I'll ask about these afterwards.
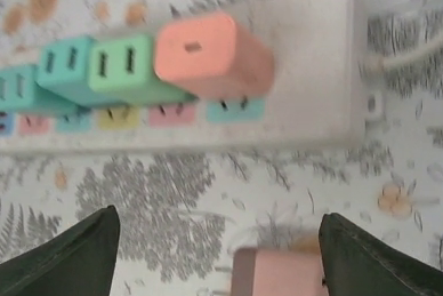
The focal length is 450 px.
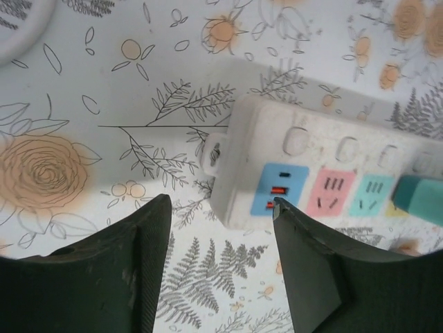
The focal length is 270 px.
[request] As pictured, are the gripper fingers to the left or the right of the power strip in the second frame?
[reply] left
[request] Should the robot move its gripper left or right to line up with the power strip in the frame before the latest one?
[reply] right
